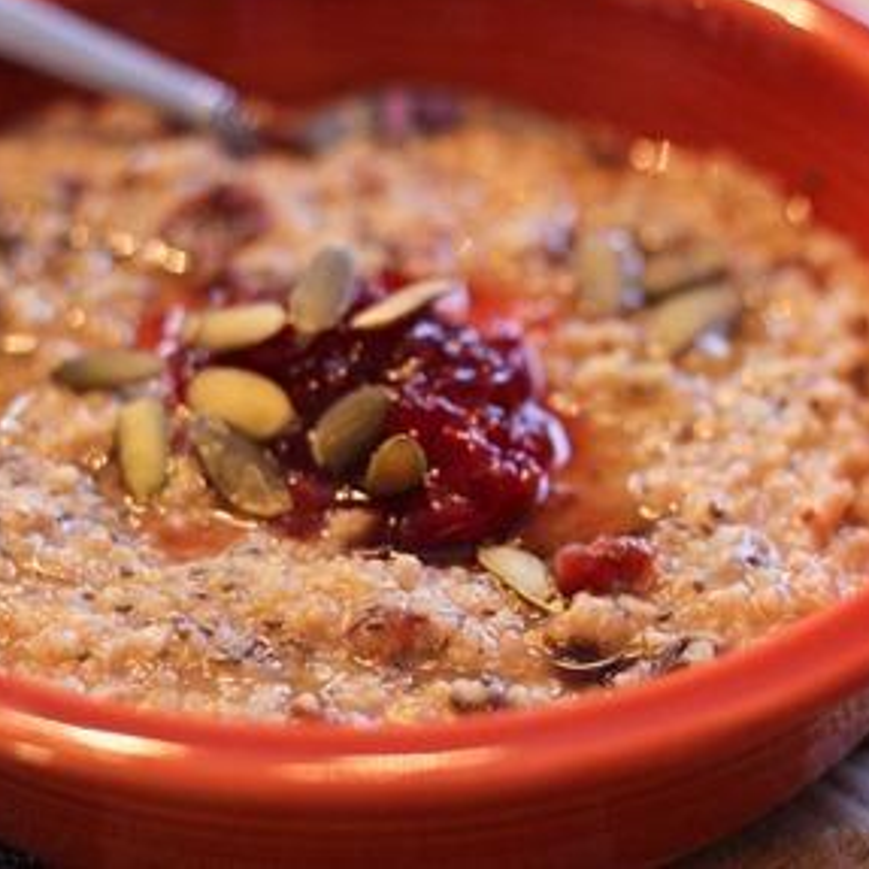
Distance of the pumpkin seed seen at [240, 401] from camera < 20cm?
no

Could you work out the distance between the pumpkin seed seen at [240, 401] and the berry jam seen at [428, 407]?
2.3cm

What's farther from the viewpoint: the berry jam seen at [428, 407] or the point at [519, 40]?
the point at [519, 40]

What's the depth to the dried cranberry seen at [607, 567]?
32.9cm

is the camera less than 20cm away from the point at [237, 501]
no

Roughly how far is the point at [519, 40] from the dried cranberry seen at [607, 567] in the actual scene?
10.4cm

